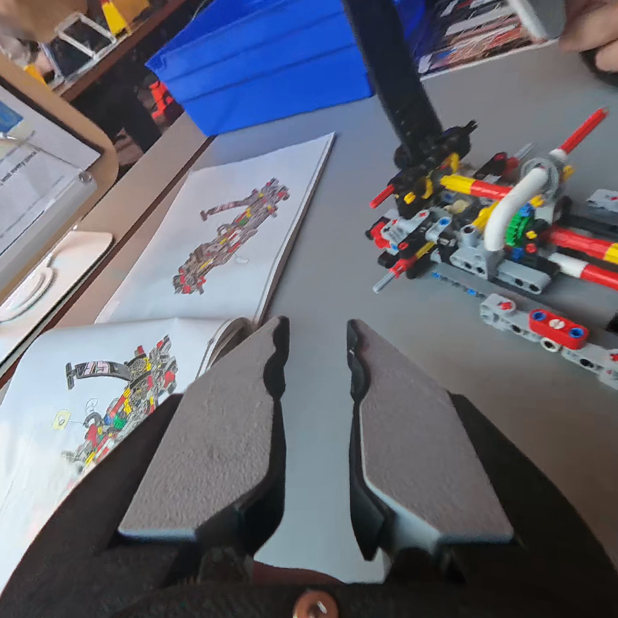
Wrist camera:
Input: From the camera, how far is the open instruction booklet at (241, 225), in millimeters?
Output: Approximately 361 millimeters.
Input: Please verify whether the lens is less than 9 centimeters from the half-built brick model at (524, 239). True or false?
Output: false
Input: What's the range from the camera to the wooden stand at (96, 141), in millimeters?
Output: I'd estimate 449 millimeters.
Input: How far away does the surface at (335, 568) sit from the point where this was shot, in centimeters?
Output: Maybe 14.4 centimeters.
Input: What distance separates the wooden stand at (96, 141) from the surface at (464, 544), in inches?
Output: Around 20.5 inches, point to point.
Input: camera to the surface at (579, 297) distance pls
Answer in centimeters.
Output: The camera is 17.9 centimeters from the surface at (579, 297).
